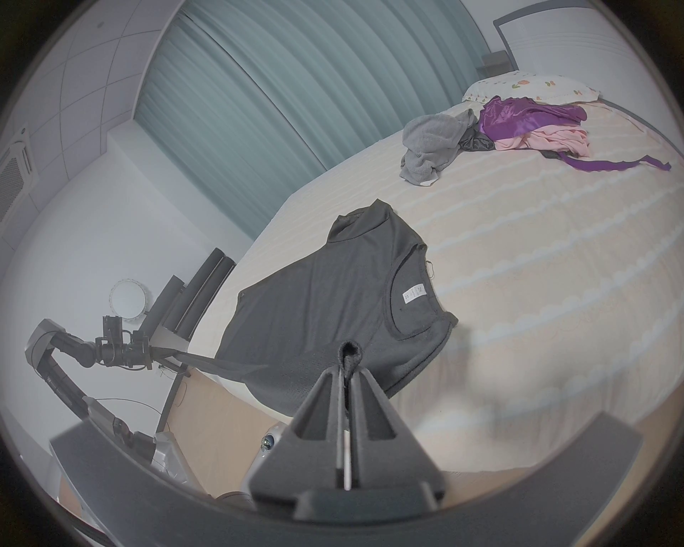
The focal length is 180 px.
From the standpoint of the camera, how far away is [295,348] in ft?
0.980

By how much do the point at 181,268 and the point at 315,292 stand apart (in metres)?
2.409

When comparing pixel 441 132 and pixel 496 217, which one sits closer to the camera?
pixel 496 217

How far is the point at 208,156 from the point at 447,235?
253.7 centimetres

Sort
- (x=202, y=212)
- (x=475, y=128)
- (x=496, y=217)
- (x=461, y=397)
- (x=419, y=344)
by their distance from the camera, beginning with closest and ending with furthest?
(x=461, y=397), (x=419, y=344), (x=496, y=217), (x=475, y=128), (x=202, y=212)

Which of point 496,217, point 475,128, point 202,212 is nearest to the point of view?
point 496,217

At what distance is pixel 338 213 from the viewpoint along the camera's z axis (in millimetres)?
576

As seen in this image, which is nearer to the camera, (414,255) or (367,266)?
(414,255)

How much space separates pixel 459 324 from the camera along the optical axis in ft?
0.590

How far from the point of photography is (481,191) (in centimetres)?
27.3

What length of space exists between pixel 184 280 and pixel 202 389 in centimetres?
131.1

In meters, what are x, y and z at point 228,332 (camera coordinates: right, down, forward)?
(-0.359, 0.187, 0.514)

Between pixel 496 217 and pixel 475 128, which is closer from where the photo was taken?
pixel 496 217

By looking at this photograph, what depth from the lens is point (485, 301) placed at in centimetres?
17.5

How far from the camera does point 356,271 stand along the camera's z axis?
1.105 ft

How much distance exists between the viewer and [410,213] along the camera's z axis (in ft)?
1.166

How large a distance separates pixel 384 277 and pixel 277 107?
5.912ft

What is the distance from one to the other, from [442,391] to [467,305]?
0.323ft

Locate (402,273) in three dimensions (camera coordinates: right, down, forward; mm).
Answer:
(93, 0, 272)

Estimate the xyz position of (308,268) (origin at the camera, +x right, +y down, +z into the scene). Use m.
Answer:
(-0.080, -0.011, 0.449)

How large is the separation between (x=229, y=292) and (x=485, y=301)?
2.999 ft

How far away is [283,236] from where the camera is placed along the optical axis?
79.8 cm

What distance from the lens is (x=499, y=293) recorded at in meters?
0.169
